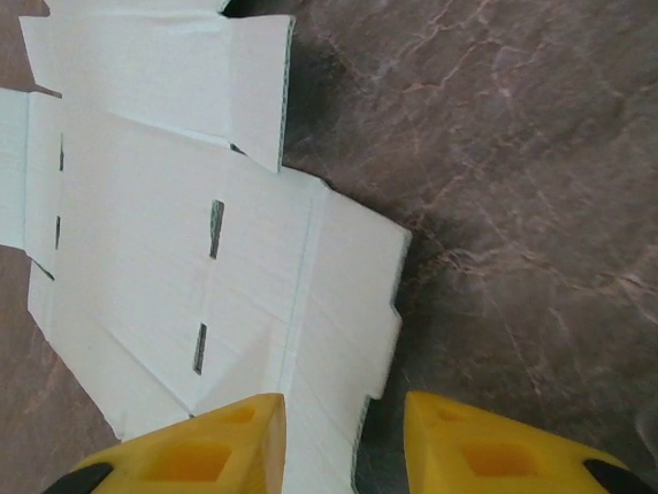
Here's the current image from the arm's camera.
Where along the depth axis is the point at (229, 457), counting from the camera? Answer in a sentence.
From where the picture was taken, the point at (229, 457) is about 0.067 meters away.
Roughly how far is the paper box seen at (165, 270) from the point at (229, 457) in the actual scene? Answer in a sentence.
The 3D distance between the paper box seen at (165, 270) and the point at (229, 457) comes to 0.125 meters.
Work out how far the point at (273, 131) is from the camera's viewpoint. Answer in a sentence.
The distance between the lens and the point at (273, 131) is 0.114 meters.
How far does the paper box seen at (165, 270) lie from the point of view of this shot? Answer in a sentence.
Seen from the camera, the paper box seen at (165, 270) lies at a depth of 0.180 meters.
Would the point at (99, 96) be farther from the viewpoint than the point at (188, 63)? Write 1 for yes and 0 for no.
1
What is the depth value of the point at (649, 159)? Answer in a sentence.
Looking through the camera, the point at (649, 159) is about 0.073 meters away.
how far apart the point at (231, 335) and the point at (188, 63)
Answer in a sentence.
The distance from the point at (231, 335) to the point at (188, 63) is 0.093 meters.
